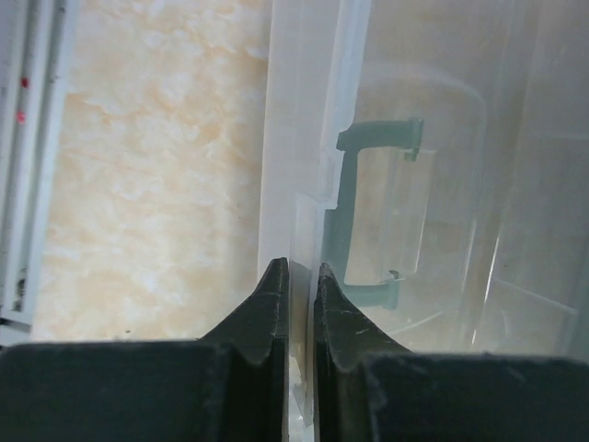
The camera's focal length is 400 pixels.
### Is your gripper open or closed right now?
My gripper is nearly closed, with its two fingertips almost touching.

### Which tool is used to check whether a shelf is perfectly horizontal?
A spirit level.

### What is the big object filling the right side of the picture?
It is a clear, see-through plastic piece that looks like part of a storage box or its lid.

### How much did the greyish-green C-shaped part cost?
I can't tell its price from a photo.

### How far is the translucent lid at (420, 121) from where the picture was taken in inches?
about 11.7 inches

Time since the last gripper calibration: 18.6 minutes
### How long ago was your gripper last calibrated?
It was last calibrated 18.6 minutes ago.

